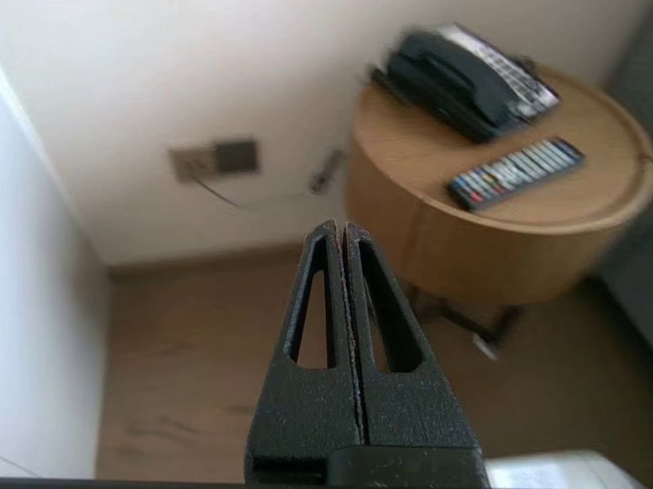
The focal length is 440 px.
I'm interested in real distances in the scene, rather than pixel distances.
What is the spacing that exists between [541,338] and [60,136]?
106.4 centimetres

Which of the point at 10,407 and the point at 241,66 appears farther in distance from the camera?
the point at 241,66

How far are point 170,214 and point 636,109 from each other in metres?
0.947

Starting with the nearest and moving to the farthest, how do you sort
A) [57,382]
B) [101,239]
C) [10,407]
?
[10,407]
[57,382]
[101,239]

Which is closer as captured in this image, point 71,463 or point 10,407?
point 10,407

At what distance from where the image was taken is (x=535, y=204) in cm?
55.5

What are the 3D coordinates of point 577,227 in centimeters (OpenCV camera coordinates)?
(29.4, -2.0, 53.0)

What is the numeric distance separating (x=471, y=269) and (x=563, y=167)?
178mm

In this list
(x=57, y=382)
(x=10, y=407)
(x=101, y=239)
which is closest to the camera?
(x=10, y=407)

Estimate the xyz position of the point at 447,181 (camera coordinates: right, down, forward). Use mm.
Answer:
(154, -81, 578)

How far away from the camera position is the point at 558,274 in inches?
23.14

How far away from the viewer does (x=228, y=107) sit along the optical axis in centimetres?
76.7

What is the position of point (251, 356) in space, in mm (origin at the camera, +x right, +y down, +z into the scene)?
(-171, 250, 975)

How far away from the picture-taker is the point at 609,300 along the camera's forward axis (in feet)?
3.503

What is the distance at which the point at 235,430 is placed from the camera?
35.23 inches

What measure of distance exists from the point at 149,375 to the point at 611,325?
107.0 cm

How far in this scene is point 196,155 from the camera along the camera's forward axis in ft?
2.723

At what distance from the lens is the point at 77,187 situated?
0.796 meters

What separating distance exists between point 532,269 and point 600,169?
17.0cm

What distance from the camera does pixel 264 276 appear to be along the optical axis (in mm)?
1097

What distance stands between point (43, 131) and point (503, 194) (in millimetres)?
700

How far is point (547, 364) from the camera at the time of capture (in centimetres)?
100.9

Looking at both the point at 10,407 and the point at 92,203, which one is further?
the point at 92,203
